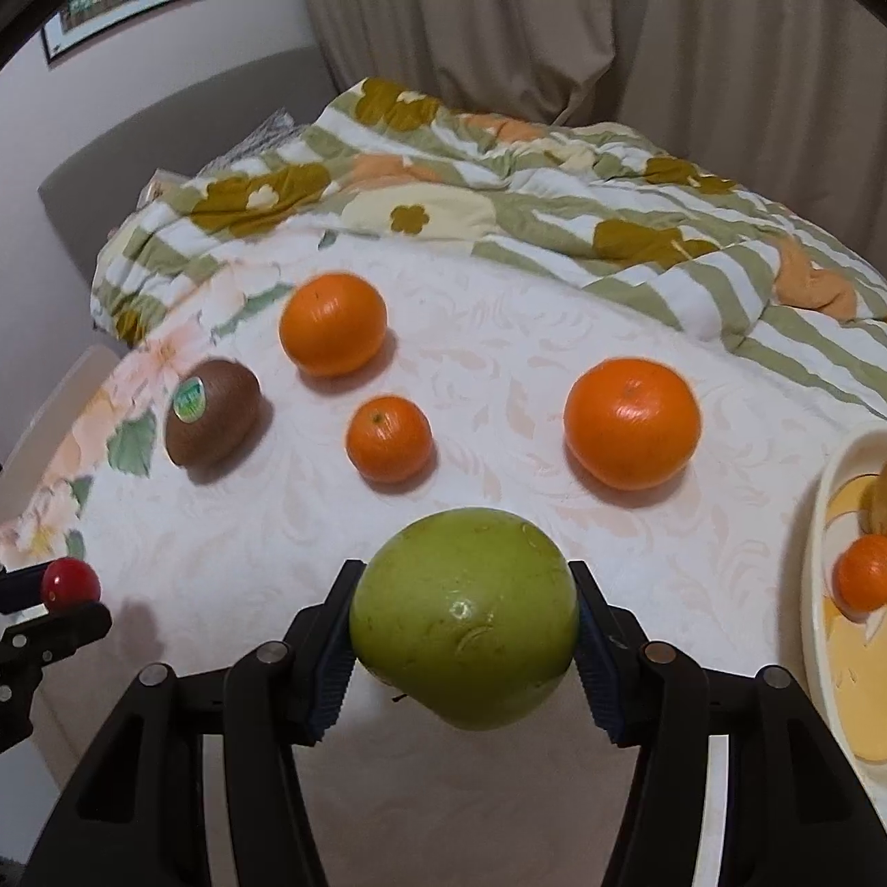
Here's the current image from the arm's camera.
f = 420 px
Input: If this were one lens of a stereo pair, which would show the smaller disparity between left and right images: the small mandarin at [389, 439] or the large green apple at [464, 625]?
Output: the small mandarin
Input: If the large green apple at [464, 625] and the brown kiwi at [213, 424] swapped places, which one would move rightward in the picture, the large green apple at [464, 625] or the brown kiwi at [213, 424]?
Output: the brown kiwi
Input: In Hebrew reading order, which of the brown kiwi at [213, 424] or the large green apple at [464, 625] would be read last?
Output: the brown kiwi
